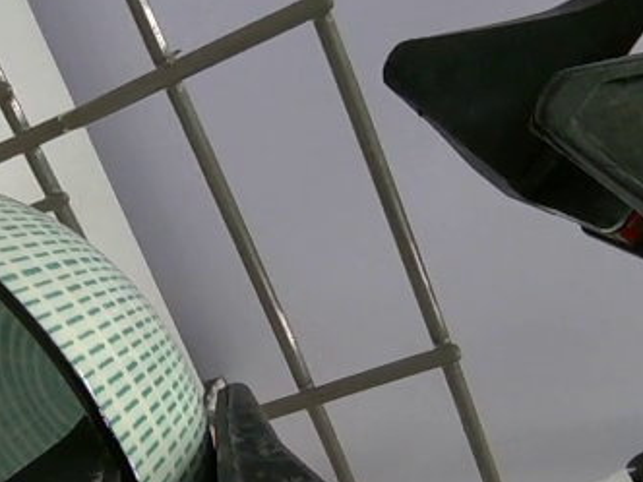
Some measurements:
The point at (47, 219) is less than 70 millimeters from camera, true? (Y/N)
N
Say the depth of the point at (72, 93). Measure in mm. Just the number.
727
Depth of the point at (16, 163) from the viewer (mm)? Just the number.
518
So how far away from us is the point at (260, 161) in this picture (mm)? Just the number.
746
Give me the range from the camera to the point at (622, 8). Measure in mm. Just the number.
267
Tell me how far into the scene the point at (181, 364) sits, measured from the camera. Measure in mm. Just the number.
119
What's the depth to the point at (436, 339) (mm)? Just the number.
193
